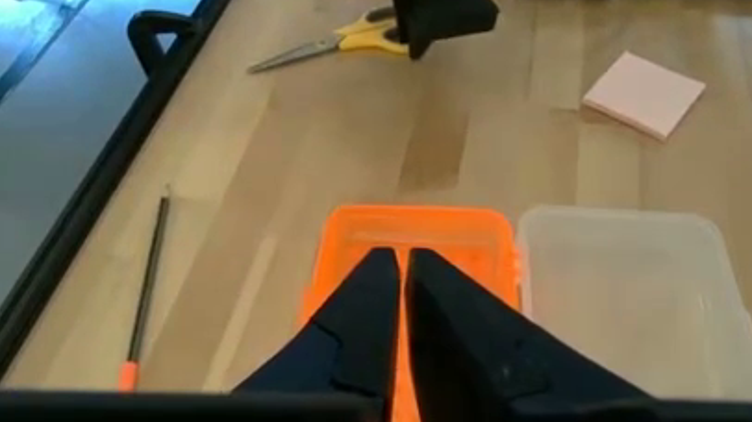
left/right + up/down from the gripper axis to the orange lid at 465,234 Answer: 7.6 centimetres to the right and 13.7 centimetres down.
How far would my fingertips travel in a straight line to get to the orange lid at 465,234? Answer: 34.3 centimetres.
